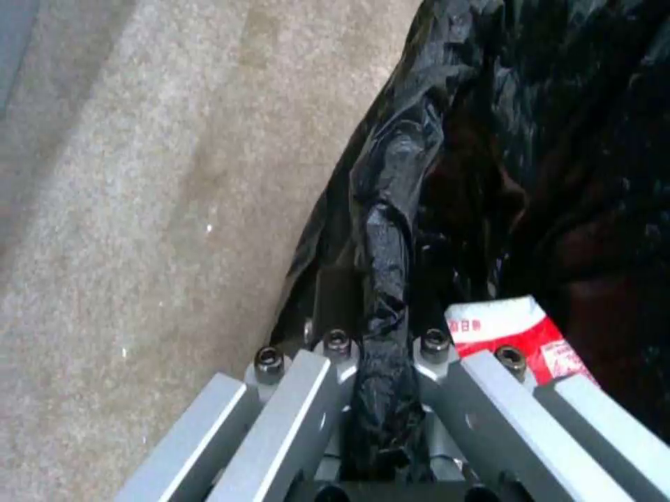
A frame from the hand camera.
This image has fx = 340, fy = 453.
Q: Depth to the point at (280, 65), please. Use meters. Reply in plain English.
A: The estimated depth of the point at (280, 65) from the camera is 0.442 m.
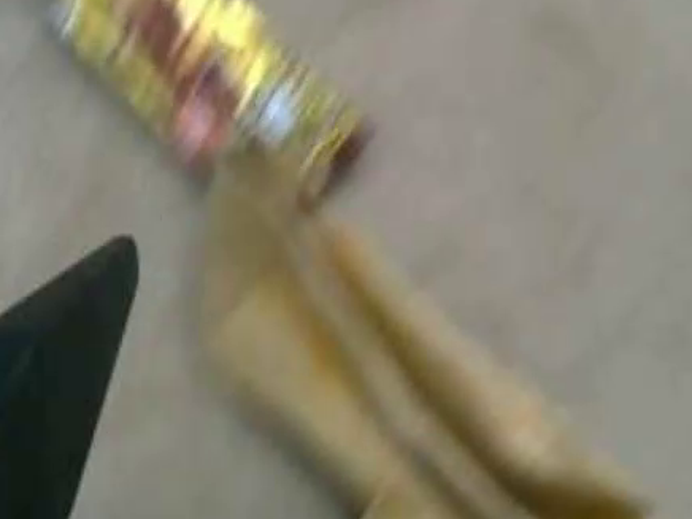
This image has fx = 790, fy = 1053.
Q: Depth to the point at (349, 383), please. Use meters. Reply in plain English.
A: The estimated depth of the point at (349, 383) from the camera is 0.296 m.
